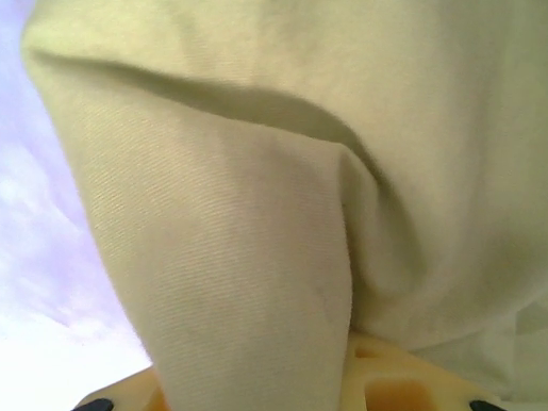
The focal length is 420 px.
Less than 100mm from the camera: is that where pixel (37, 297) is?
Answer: No.
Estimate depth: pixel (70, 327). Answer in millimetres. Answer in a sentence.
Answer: Pixel (70, 327) is at a depth of 182mm.
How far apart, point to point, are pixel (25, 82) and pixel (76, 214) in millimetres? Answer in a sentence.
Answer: The direct distance between pixel (25, 82) and pixel (76, 214) works out to 62mm.
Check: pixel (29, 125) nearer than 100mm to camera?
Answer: No.
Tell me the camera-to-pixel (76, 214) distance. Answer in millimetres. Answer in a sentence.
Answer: Pixel (76, 214) lies at roughly 182mm from the camera.
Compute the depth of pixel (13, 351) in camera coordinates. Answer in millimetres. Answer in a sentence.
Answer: Pixel (13, 351) has a depth from the camera of 183mm.
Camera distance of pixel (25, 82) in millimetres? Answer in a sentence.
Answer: The depth of pixel (25, 82) is 183mm.
